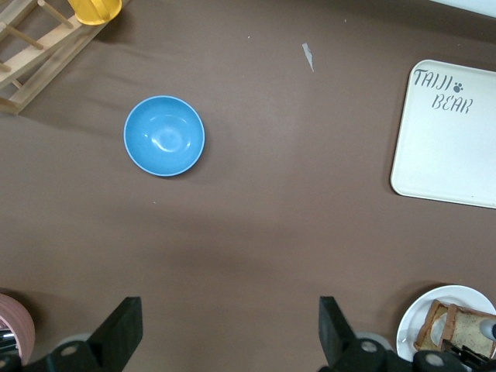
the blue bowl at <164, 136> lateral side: Left.
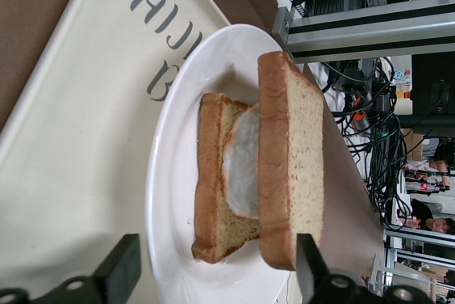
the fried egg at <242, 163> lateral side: Right.
